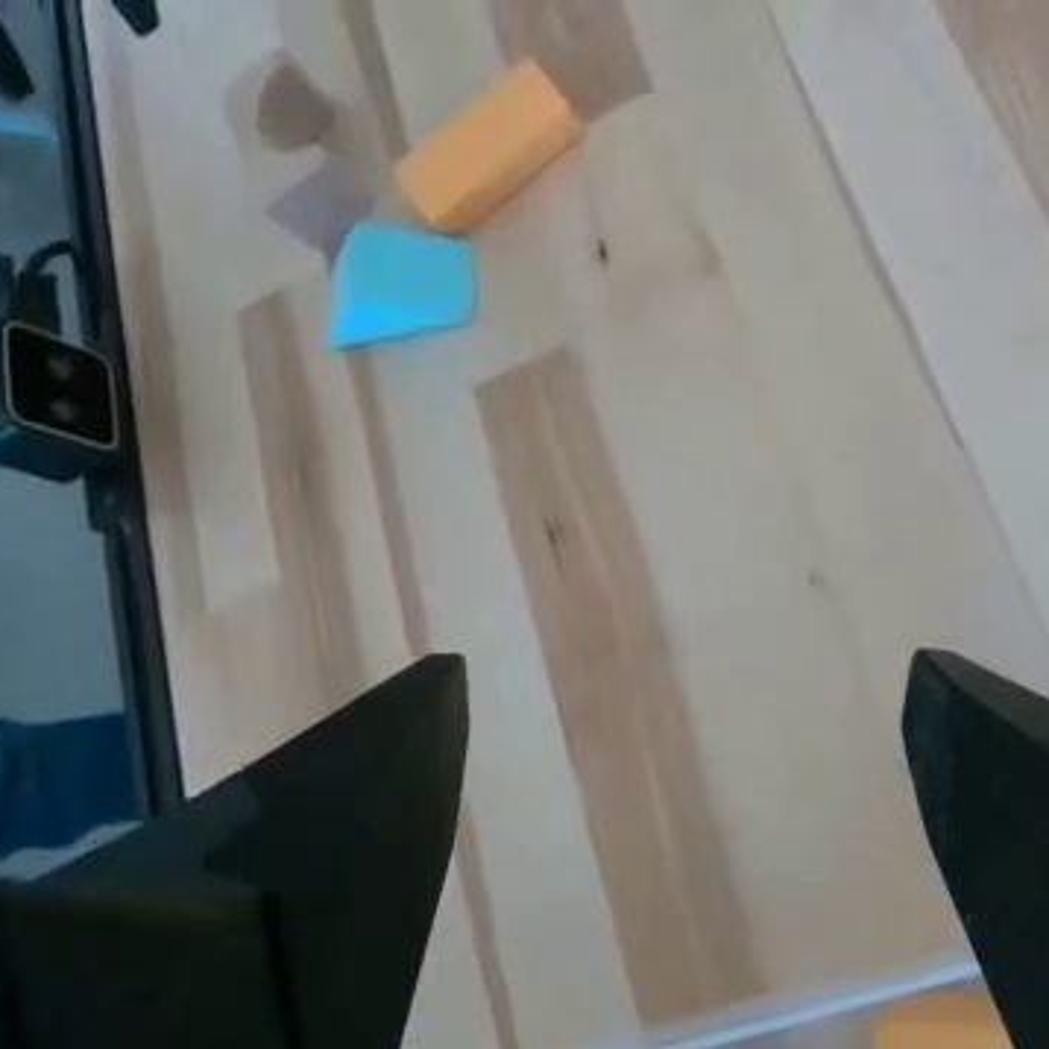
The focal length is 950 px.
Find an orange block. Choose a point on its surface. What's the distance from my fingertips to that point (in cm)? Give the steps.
Where the fingertips would meet: pixel (691, 696), depth ≈ 10.9 cm
Orange block: pixel (514, 130), depth ≈ 31.5 cm
Forward = object depth - fingertip depth = 31.5 - 10.9 = 20.6 cm
Right of the fingertips ≈ -3.9 cm
Down from the fingertips ≈ -15.4 cm
Straight-line distance = sqrt(forward^2 + right^2 + down^2) = sqrt(20.6^2 + (-3.9)^2 + (-15.4)^2) = 26.0 cm
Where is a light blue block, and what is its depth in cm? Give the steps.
Position in the image: (402, 268)
Edge pixels: (335, 285), (476, 285)
Apparent size = 476 - 335 = 141 px
Real size ≈ 4.7 cm
Distance = focal length * real size / apparent size = 950 * 4.7 / 141 = 31.7 cm
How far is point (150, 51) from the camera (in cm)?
41.7
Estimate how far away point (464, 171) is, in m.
0.32
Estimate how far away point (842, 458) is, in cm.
26.6
